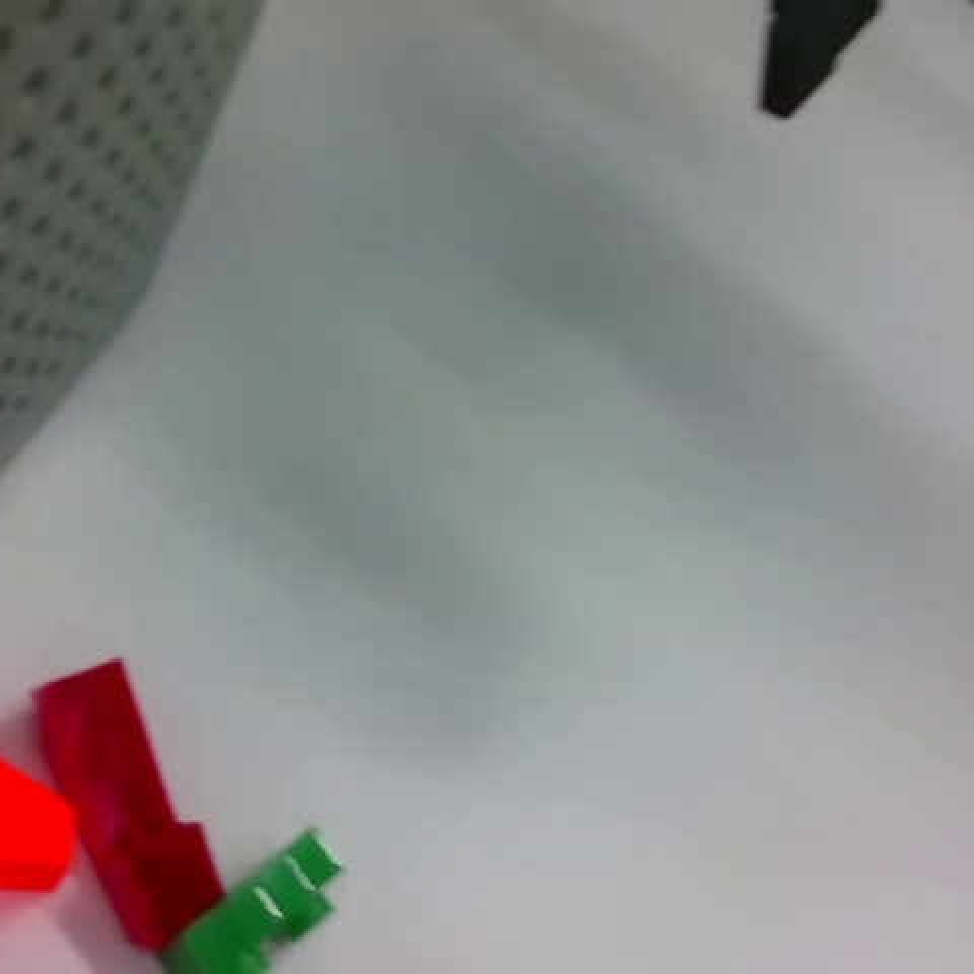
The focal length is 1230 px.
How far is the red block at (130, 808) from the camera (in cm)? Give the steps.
Physical span: about 4.8 cm
Edges: (71, 676), (184, 928)
Apparent span = sqrt((184 - 71)^2 + (928 - 676)^2) = 276 px
Depth = focal length * physical span / apparent span = 1230 * 4.8 / 276 = 21.4 cm
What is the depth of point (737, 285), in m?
0.391
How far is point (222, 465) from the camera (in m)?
0.274
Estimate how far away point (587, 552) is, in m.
0.301
